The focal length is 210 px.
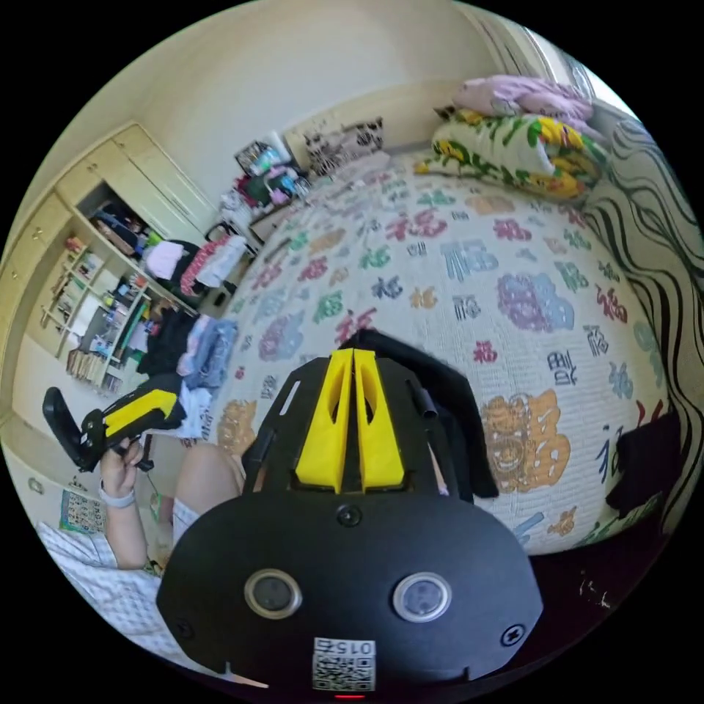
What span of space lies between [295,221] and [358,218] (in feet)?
1.935

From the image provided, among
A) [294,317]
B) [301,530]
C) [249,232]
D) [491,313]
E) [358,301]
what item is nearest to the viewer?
[301,530]

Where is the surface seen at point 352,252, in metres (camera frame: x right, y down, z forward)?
(-0.005, -0.381, 0.686)

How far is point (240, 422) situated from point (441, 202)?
107.9 cm

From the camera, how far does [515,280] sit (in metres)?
0.386

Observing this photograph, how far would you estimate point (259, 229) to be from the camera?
1.715 metres

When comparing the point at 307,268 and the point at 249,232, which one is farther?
the point at 249,232

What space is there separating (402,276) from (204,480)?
78.5cm

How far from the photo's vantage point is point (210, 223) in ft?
6.290

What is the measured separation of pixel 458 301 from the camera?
0.427 metres

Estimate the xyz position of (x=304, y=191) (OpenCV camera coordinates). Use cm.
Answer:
(-40.0, -136.3, 133.1)

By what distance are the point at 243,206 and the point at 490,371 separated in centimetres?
247.8

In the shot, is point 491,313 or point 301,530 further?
point 491,313

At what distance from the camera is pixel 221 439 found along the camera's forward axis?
560 mm

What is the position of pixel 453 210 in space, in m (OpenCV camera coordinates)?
(0.366, -0.541, 0.590)

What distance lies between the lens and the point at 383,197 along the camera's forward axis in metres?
0.836

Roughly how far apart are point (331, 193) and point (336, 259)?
34.22 inches

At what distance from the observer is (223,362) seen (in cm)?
70.6

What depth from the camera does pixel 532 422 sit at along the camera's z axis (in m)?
0.266

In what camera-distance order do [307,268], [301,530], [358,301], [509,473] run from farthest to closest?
[307,268], [358,301], [509,473], [301,530]

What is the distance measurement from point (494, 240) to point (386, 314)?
0.407 m

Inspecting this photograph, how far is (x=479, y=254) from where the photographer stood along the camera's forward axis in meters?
0.460
